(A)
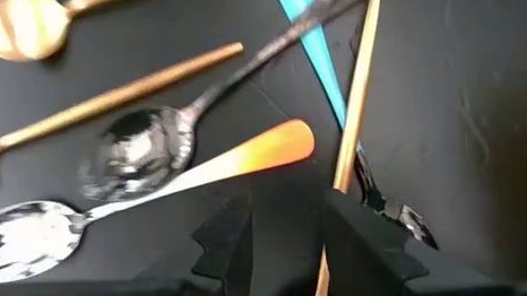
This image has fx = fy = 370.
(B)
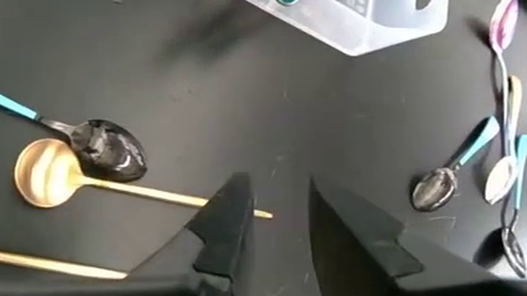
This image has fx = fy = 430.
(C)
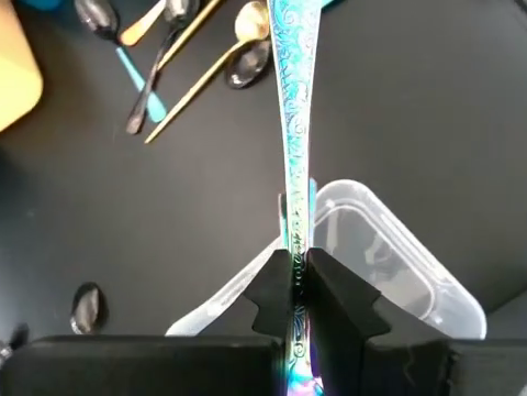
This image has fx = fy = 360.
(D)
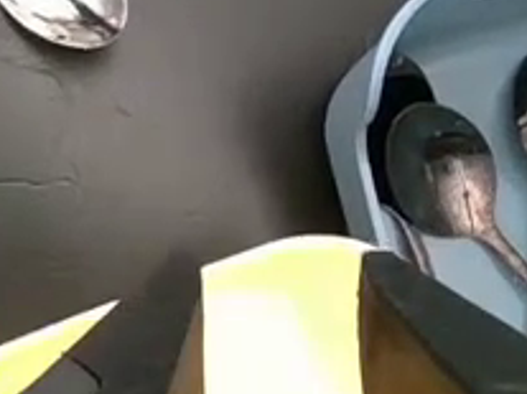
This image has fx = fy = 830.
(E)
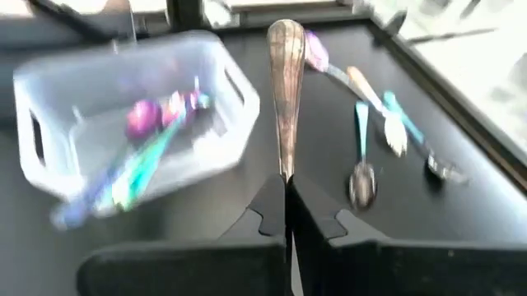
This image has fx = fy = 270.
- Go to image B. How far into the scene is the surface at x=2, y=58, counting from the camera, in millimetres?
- Around 247 millimeters.
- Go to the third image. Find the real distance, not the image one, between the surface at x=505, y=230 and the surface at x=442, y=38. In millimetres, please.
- I'd say 171 millimeters.
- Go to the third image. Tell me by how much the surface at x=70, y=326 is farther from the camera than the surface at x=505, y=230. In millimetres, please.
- Around 91 millimeters, I think.
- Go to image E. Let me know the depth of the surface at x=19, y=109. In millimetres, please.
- Approximately 224 millimeters.
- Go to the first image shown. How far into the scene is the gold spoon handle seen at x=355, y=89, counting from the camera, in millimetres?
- Around 163 millimeters.
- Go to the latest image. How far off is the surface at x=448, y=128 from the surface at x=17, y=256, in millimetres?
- 532 millimeters
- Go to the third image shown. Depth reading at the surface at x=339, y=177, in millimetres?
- Depth: 322 millimeters.
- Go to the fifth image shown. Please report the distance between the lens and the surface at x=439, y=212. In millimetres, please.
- The camera is 310 millimeters from the surface at x=439, y=212.
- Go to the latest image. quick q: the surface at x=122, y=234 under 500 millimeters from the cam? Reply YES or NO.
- YES
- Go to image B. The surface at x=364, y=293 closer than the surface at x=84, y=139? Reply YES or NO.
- YES
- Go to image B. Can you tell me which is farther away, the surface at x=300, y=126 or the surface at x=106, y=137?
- The surface at x=300, y=126 is further away.
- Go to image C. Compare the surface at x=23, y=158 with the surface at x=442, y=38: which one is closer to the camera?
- Looks like the surface at x=442, y=38.
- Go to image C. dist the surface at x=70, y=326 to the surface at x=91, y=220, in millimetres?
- I get 118 millimeters.
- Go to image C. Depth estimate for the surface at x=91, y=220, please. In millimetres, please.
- Roughly 381 millimeters from the viewpoint.
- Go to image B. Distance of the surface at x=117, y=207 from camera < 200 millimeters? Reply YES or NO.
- NO
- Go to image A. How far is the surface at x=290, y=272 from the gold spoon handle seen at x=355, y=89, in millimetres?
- My estimate is 87 millimeters.
